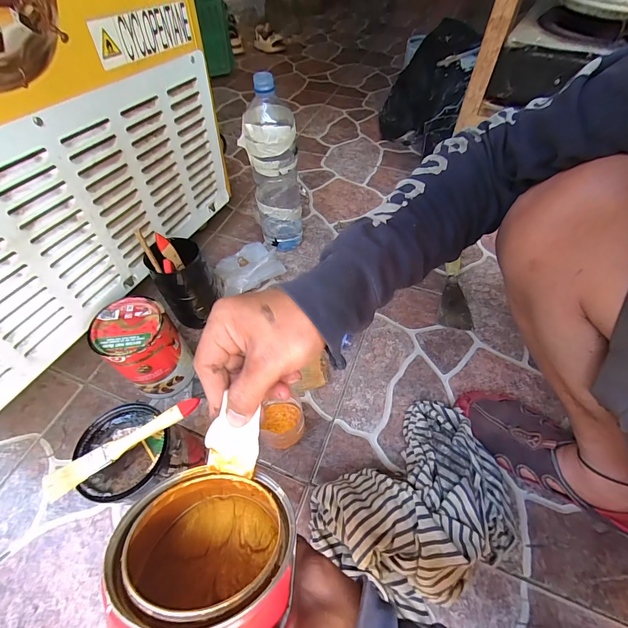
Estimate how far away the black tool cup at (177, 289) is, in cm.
53.6
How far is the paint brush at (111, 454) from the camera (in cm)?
34.4
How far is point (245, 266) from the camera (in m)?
0.616
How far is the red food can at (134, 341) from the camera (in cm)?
49.3
